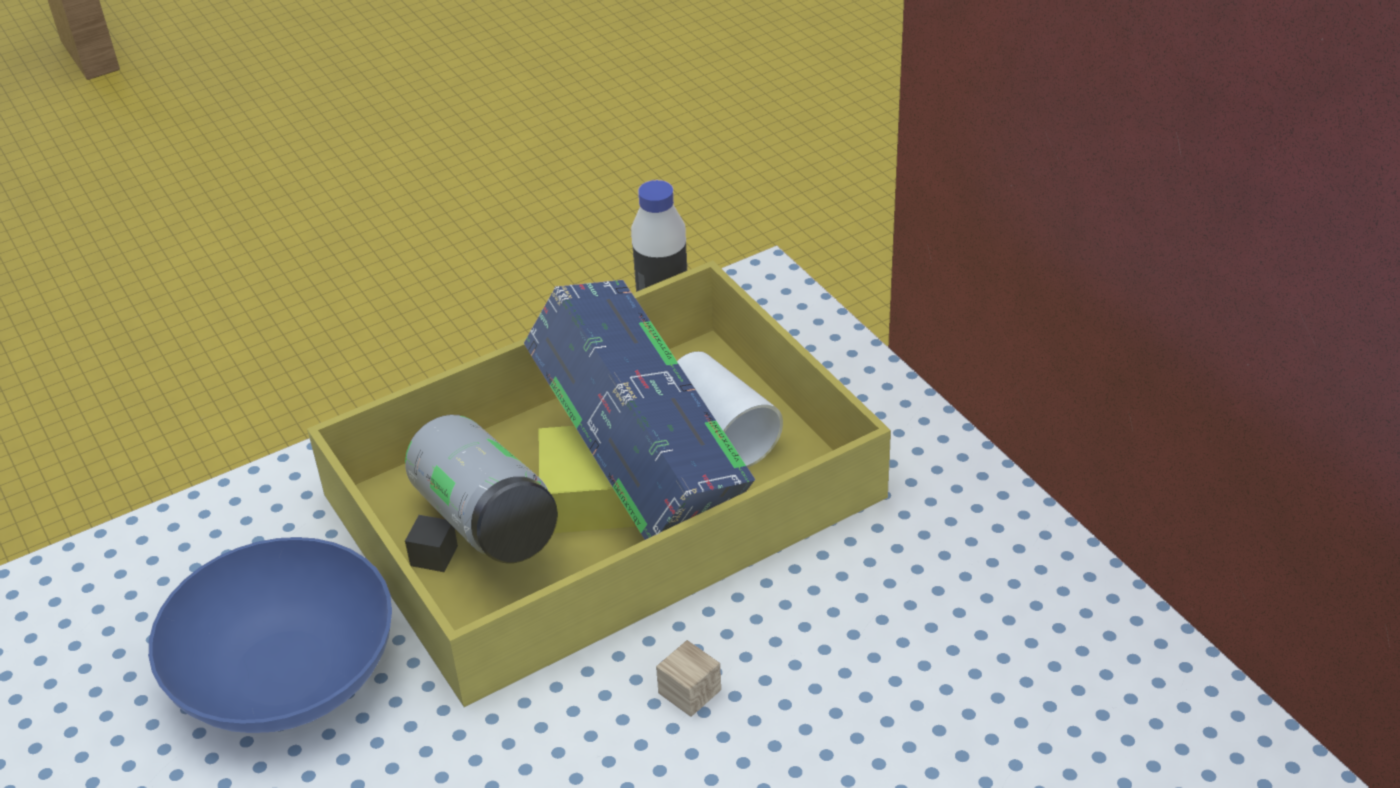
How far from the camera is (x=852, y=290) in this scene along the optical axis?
8.696ft

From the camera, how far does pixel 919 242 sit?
1.726m

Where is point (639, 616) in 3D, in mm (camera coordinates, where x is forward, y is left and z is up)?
(1325, 46, -168)

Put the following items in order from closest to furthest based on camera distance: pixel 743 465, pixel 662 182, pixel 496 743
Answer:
pixel 496 743
pixel 743 465
pixel 662 182

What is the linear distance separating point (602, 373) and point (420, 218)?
1.557 m

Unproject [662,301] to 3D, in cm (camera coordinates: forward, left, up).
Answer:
(151.6, 3.2, 8.0)

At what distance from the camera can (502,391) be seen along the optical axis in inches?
58.03

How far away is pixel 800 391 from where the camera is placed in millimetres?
1463

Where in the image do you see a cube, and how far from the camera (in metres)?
(688, 678), 1.245 metres

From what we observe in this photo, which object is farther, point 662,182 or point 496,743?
point 662,182

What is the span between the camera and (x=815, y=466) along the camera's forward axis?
1337mm

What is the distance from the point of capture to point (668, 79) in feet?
10.195

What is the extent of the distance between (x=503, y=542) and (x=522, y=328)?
1.342 m

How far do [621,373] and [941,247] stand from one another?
18.78 inches

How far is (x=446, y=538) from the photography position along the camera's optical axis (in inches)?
53.58

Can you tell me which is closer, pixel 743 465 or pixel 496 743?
pixel 496 743

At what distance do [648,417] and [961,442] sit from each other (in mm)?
292

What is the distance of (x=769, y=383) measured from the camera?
1511mm
